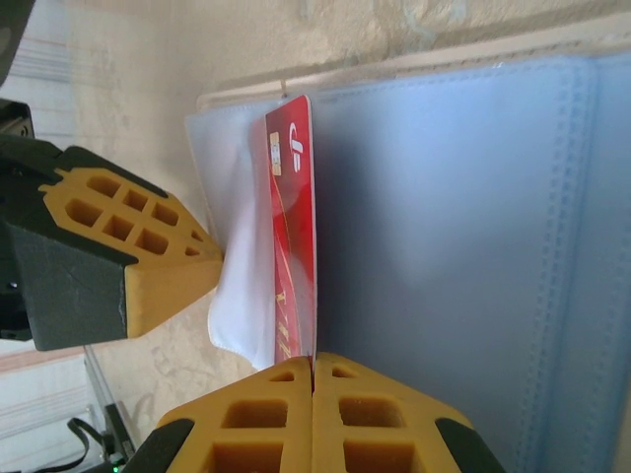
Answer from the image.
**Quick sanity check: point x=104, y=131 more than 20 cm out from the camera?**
Yep.

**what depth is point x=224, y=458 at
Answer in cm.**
6.1 cm.

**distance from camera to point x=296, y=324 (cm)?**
10.3 cm.

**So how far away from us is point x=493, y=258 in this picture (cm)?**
7.7 cm.

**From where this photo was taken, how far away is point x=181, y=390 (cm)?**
24.4 cm.

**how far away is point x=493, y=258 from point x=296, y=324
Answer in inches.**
2.0 in.

